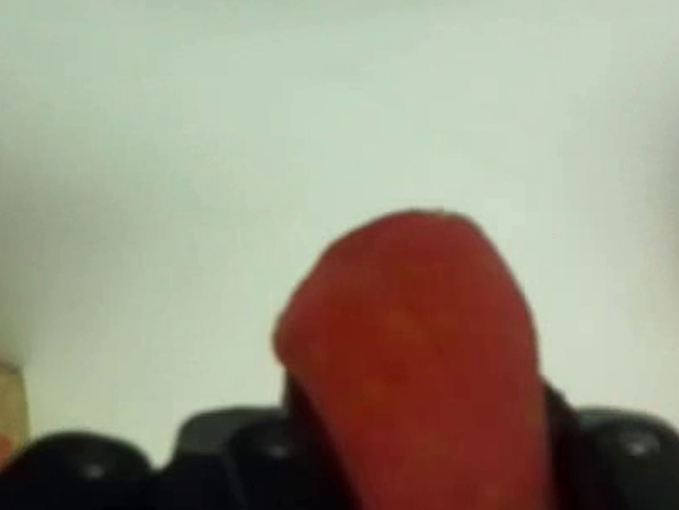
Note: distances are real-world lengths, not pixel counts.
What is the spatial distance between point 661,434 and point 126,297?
0.21 m

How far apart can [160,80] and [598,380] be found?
0.14 meters

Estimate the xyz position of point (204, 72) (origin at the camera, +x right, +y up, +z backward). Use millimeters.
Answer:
(-33, 45, -303)

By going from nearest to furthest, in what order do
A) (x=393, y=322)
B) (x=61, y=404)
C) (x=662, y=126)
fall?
1. (x=393, y=322)
2. (x=662, y=126)
3. (x=61, y=404)

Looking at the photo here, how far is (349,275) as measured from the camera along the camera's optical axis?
159 mm

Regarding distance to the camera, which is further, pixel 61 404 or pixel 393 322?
pixel 61 404

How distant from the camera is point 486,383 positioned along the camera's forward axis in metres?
0.15

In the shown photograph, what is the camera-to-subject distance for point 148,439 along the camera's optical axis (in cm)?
33.9

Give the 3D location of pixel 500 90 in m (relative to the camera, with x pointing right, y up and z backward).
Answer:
(0.037, 0.039, -0.304)

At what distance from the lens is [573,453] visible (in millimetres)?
139

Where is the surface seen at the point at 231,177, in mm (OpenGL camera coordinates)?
(-28, 20, -312)

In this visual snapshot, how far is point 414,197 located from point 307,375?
0.17 m

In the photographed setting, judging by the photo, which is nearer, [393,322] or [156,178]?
[393,322]

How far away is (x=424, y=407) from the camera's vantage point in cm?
14.7

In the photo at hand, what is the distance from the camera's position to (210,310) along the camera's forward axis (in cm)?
32.5

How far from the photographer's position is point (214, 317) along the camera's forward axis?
1.070 feet

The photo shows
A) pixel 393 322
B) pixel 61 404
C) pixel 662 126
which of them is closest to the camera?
pixel 393 322

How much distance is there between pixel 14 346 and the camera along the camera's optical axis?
33.0 cm

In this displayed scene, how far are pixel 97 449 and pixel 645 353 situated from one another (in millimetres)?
229

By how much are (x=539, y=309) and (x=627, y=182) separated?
0.126 ft

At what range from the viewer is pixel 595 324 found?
0.33 meters

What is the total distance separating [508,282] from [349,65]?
14.8cm
